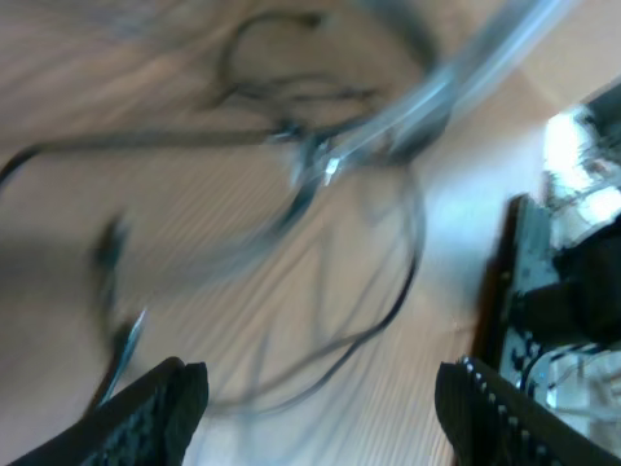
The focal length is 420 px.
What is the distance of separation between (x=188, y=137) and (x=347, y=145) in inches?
6.68

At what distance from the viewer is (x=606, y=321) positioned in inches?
13.17

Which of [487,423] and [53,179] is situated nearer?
[487,423]

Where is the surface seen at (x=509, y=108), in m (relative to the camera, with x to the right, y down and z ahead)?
(0.340, -0.214, 0.705)

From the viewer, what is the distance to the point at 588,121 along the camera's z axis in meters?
3.661

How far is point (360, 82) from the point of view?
1.633 feet

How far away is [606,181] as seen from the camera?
2869mm

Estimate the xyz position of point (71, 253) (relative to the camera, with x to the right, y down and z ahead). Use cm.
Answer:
(-14.5, 1.2, 25.9)

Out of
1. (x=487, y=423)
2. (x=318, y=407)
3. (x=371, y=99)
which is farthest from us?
(x=371, y=99)

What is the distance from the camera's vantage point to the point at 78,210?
0.890 ft

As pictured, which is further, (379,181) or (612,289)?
(379,181)

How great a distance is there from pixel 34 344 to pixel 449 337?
1.106ft

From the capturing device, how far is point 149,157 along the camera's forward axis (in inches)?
12.33

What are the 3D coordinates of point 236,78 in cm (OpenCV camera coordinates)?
(-6.9, -14.4, 39.2)

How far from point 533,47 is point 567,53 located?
59 mm

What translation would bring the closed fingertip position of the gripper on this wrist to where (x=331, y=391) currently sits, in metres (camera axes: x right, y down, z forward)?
(0.014, 0.085, 0.220)

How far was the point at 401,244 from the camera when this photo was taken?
0.422 meters

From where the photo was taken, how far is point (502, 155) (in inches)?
24.43

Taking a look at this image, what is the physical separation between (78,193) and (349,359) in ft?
0.753

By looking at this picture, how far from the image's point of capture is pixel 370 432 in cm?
31.8

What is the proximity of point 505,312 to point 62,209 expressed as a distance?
0.405m

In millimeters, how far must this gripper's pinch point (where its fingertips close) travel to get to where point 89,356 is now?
198

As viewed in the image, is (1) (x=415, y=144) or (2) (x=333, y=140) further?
(1) (x=415, y=144)

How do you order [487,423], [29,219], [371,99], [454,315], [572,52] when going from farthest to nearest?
1. [572,52]
2. [371,99]
3. [454,315]
4. [29,219]
5. [487,423]

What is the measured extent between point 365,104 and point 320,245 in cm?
20.7

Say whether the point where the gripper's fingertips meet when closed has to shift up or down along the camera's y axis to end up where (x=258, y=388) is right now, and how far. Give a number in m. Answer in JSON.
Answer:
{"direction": "down", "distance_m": 0.072}

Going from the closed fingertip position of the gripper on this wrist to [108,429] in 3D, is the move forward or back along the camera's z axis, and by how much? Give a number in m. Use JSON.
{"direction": "back", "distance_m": 0.030}
